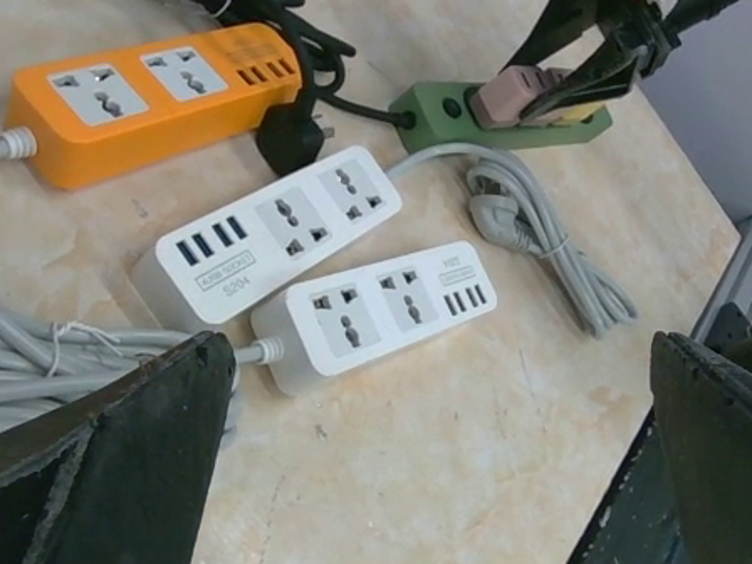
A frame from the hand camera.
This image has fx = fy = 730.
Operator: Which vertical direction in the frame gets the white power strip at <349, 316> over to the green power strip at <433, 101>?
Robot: up
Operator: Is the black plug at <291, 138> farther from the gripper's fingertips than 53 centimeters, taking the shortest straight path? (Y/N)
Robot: N
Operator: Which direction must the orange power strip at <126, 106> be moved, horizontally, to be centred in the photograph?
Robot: right
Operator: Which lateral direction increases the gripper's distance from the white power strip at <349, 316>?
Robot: right
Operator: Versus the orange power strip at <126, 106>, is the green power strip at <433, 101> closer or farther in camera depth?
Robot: farther
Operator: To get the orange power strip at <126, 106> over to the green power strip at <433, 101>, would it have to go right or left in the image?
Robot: right
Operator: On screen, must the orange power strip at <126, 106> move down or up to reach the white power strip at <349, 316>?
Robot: down
